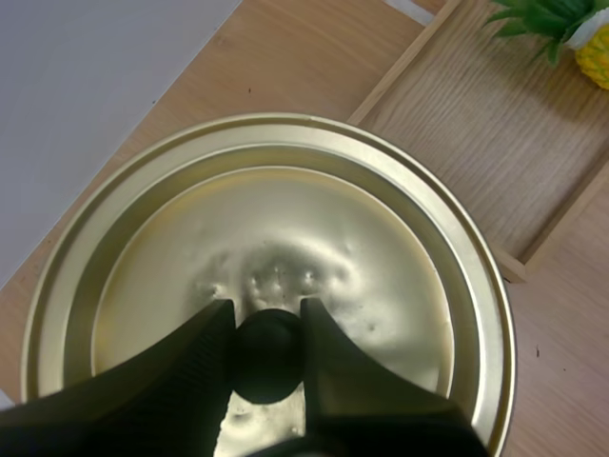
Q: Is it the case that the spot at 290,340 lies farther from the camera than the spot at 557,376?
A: No.
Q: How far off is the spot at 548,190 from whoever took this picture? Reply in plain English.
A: I'd estimate 25.6 centimeters.
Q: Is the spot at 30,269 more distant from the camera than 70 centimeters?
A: No.
